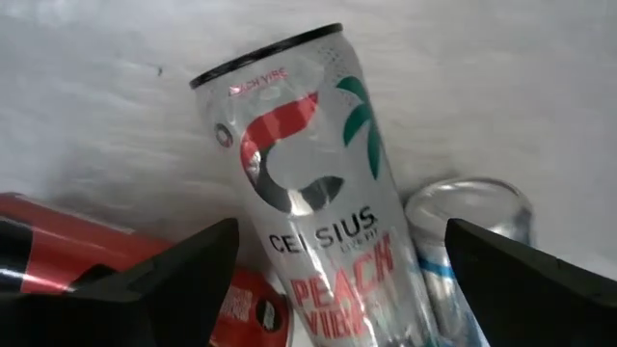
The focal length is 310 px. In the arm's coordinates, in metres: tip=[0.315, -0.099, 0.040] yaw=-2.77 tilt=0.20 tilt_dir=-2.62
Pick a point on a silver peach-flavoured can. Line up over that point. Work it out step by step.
Silver peach-flavoured can: pixel (313, 194)
Going straight down, the gripper lands at: (340, 230)
Offset right in the image ≈ -0.012 m
Offset up in the image ≈ 0.020 m
Image right, in the arm's axes = (cos(yaw), sin(yaw)) = (cos(-2.77), sin(-2.77)) = (-0.932, -0.363)
Image up, in the arm's axes = (-sin(yaw), cos(yaw)) = (0.363, -0.932)
Move = offset right × image right + offset up × image up = -0.012 × (-0.932, -0.363) + 0.020 × (0.363, -0.932) = (0.018, -0.014) m
Target = tip + move = (0.315, -0.099) + (0.018, -0.014) = (0.333, -0.113) m
Distance to move = √(0.018² + (-0.014)²) = 0.023 m
Lined up to begin with (within 0.02 m)? 0.023 ≥ 0.02, so no
